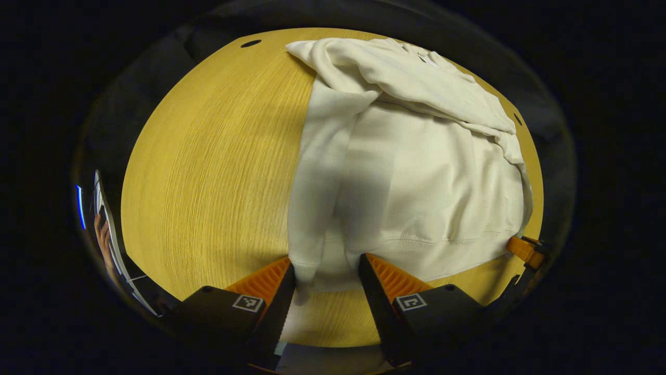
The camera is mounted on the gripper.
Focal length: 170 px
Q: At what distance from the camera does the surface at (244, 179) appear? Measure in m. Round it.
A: 0.11
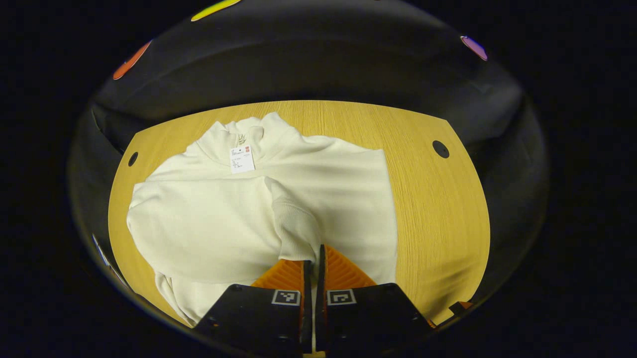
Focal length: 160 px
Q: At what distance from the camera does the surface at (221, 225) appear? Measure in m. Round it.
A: 0.18
